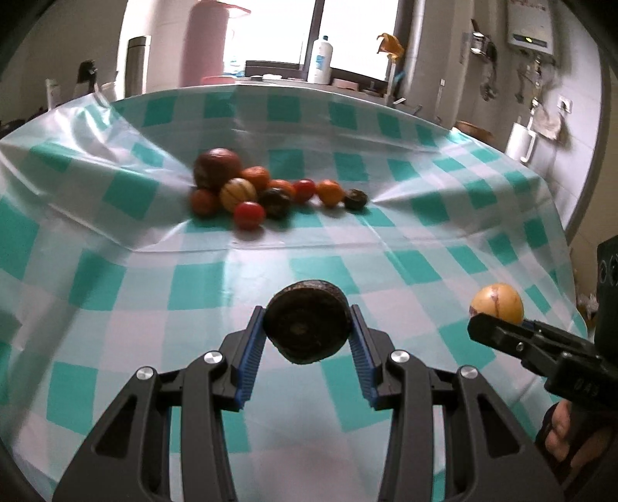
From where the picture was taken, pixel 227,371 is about 7 cm away.
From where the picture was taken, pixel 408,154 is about 43 cm away.
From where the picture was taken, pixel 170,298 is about 17 cm away.
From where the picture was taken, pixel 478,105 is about 89 cm away.
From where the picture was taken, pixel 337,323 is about 10 cm away.
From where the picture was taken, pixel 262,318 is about 11 cm away.
